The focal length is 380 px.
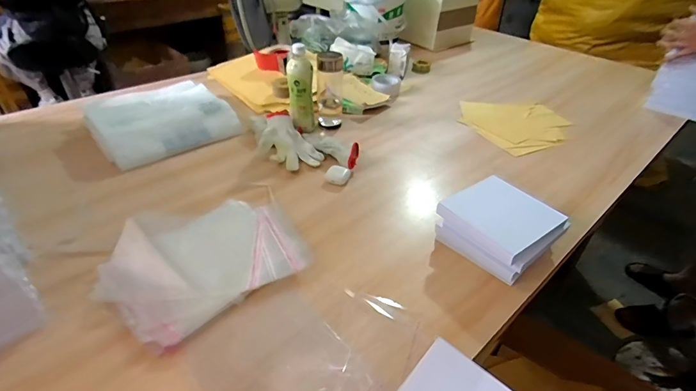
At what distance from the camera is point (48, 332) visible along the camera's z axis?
52.7 centimetres

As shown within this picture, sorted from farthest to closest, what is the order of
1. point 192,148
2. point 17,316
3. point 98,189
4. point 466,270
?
1. point 192,148
2. point 98,189
3. point 466,270
4. point 17,316

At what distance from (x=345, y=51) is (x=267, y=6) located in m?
0.434

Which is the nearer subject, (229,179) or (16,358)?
(16,358)

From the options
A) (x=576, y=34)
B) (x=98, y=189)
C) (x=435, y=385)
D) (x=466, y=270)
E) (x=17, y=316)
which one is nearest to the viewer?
(x=435, y=385)

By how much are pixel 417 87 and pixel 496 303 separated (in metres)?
0.858

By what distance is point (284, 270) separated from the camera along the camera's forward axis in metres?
0.596

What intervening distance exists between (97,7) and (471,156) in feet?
7.328

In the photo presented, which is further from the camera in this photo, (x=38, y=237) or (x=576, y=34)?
(x=576, y=34)

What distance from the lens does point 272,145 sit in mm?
894

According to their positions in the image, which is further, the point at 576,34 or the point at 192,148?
the point at 576,34

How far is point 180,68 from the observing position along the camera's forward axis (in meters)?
2.288

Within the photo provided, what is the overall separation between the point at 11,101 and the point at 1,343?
2282mm

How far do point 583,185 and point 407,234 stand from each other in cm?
44.2

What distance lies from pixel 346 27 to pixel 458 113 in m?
0.538

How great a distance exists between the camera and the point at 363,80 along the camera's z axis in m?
1.254

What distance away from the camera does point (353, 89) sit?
3.815 feet

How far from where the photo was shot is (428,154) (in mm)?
914

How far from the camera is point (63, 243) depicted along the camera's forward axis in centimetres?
63.3

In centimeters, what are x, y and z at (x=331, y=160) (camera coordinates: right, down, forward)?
(-3.7, -8.0, 86.6)

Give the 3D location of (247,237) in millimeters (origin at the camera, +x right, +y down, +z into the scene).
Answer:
(-174, 72, 651)

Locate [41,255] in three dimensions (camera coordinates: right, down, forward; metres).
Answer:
(-0.495, 0.097, 0.611)

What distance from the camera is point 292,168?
837 mm
